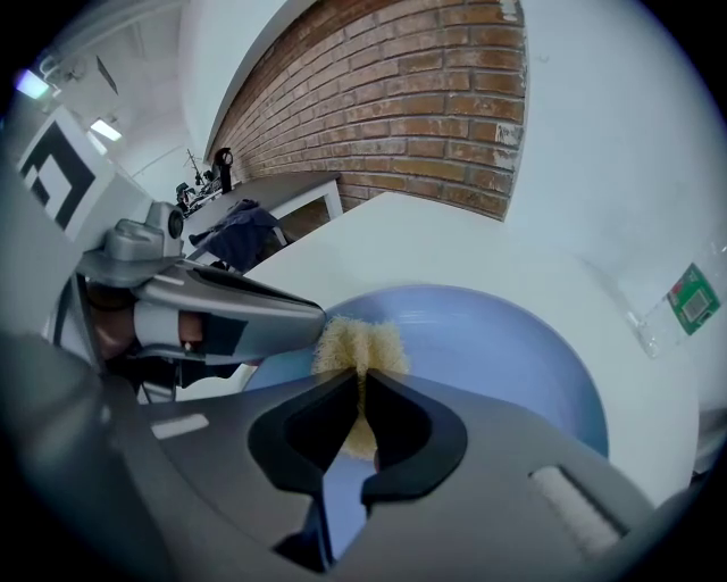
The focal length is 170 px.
(1) From where this photo was taken, how far away is the yellow sponge at [357, 340]? Reply in plain English.
Solution: Looking through the camera, the yellow sponge at [357, 340] is about 4.7 in away.
(2) Report the depth value at the spot at pixel [242, 358]. Reply in plain English.
Solution: The distance from the camera to the spot at pixel [242, 358] comes out to 2.7 in.
(3) If you measured straight from the yellow sponge at [357, 340] to the spot at pixel [431, 202] with a ruler, what would you get? Reply in plain English.
Solution: distance from the yellow sponge at [357, 340] to the spot at pixel [431, 202] is roughly 12.2 in
(4) depth from camera for the spot at pixel [431, 202]
Reply in plain English.
Solution: Seen from the camera, the spot at pixel [431, 202] lies at a depth of 12.1 in.
(5) the depth at the spot at pixel [340, 354]? Reply in plain English.
Solution: The depth of the spot at pixel [340, 354] is 4.6 in.
(6) whether the spot at pixel [499, 166] is farther from the viewer than the spot at pixel [451, 321]
Yes or no?
Solution: yes
(7) Which is the far one, the spot at pixel [310, 152] or the spot at pixel [322, 314]? Reply in plain English.
Solution: As for the spot at pixel [310, 152] and the spot at pixel [322, 314], the farther away is the spot at pixel [310, 152].
